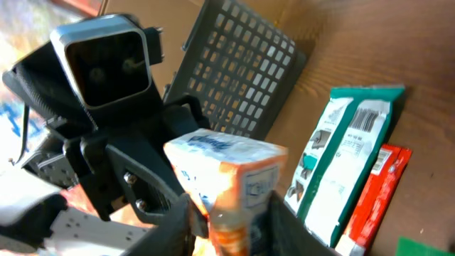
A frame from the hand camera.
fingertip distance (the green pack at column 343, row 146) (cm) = 28.8
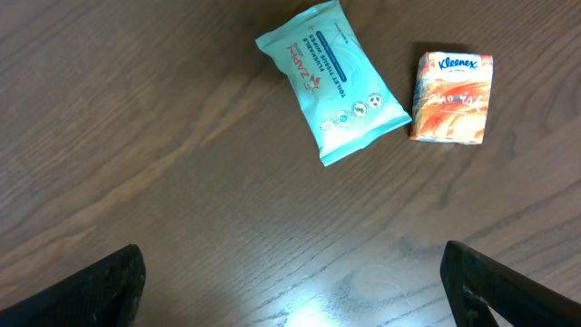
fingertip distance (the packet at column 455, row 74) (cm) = 22.6
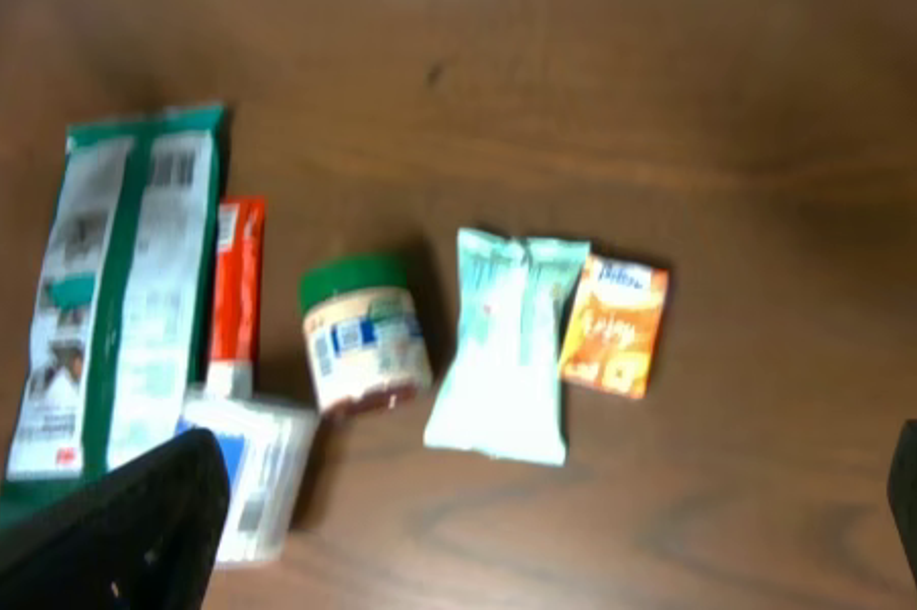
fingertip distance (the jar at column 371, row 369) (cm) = 29.0
